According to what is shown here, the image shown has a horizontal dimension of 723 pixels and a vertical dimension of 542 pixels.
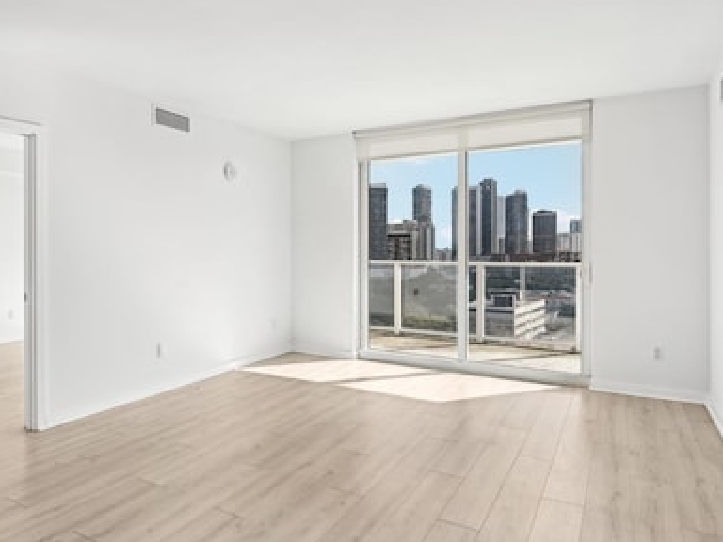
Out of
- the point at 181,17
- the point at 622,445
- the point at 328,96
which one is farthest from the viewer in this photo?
the point at 328,96

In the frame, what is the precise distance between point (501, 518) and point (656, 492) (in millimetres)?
913

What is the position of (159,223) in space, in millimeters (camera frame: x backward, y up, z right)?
(-4337, 428, -1809)

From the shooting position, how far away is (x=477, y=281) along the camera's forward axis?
5.58m

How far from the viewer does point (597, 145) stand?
4579mm

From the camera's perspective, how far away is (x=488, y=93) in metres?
4.29

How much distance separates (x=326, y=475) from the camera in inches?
114

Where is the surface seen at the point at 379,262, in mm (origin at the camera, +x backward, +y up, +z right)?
(-5972, 107, 184)

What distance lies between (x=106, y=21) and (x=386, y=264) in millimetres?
3922

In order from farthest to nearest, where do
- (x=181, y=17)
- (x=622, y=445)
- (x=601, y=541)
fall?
(x=622, y=445)
(x=181, y=17)
(x=601, y=541)

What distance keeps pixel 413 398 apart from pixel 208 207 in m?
2.64

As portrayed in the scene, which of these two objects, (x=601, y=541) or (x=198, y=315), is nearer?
(x=601, y=541)

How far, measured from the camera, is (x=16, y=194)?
7.00m

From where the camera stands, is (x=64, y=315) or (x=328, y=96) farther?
(x=328, y=96)

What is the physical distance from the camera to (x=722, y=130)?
143 inches

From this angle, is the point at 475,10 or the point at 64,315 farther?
the point at 64,315

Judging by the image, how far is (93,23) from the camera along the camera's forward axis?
276cm

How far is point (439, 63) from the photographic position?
355 cm

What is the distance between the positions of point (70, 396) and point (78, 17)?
2.58m

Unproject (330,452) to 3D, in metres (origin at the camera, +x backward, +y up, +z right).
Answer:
(-3.20, -1.14, -0.21)

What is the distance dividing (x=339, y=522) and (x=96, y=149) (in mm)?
3191

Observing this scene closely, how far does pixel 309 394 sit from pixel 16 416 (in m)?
2.30

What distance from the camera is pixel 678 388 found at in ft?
14.4
